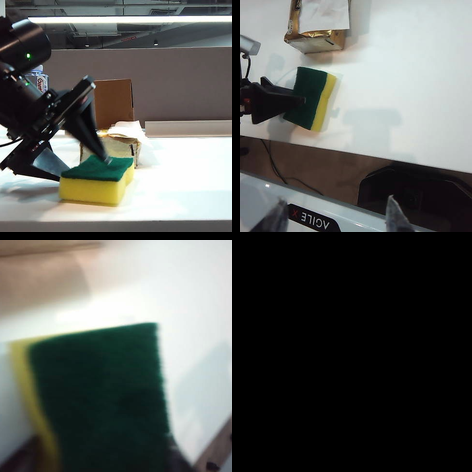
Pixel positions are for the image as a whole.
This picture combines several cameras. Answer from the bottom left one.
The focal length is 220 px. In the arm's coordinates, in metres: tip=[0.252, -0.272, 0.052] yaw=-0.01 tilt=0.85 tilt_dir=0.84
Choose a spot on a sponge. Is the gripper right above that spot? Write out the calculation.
Sponge: at (98, 394)
Spot straight below the gripper: (95, 441)
Gap right in the picture ≈ 0.001 m
Gap up in the picture ≈ 0.021 m
Picture right, in the arm's axes = (cos(yaw), sin(yaw)) = (cos(-0.01), sin(-0.01)) = (1.000, -0.010)
Picture up, in the arm's axes = (-sin(yaw), cos(yaw)) = (0.010, 1.000)
Move = gap right × picture right + gap up × picture up = 0.001 × (1.000, -0.010) + 0.021 × (0.010, 1.000) = (0.001, 0.021) m
Goal = tip + move = (0.252, -0.272) + (0.001, 0.021) = (0.253, -0.251) m
Distance to move = √(0.001² + 0.021²) = 0.021 m
Lined up (within 0.02 m)? 0.021 ≥ 0.02, so no
